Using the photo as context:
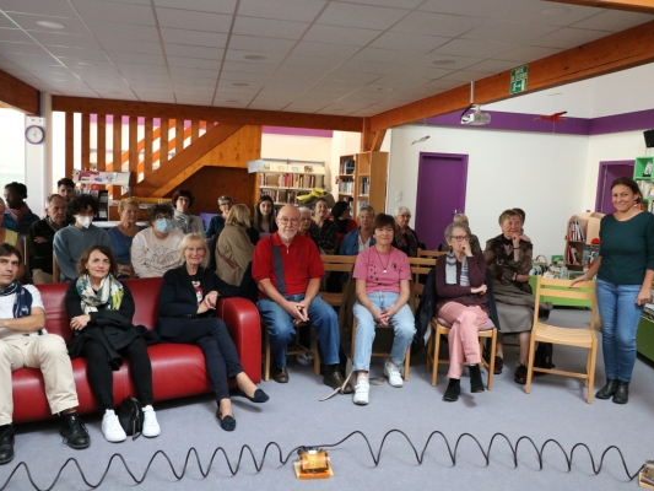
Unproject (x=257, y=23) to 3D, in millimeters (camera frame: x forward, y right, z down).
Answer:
(4227, -540, -1710)

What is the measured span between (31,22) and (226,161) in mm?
6110

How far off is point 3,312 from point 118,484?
4.05 ft

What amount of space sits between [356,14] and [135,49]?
7.88 ft

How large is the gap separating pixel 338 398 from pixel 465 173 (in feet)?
21.3

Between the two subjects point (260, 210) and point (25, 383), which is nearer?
point (25, 383)

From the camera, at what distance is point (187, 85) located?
22.8 feet

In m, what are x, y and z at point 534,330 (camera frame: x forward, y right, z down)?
(4.04, 1.52, 0.62)

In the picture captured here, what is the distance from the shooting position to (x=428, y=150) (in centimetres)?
913

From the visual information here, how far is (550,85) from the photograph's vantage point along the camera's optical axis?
4.94 m

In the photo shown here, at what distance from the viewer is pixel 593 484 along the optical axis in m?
2.77

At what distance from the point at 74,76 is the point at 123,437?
5202mm

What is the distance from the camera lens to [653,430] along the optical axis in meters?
3.49

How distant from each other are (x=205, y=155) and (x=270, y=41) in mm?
5855

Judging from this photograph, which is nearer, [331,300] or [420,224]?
[331,300]

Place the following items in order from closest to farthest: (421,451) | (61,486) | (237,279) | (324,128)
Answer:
(61,486) < (421,451) < (237,279) < (324,128)

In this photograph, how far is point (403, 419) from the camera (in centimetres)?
345

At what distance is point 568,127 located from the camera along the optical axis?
9507 mm

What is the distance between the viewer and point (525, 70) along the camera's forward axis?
515 centimetres

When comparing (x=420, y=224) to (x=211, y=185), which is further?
(x=211, y=185)

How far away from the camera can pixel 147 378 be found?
10.4ft

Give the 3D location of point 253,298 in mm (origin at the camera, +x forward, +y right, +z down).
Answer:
(4176, -562, 407)

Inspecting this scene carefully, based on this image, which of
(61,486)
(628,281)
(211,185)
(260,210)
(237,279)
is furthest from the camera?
(211,185)
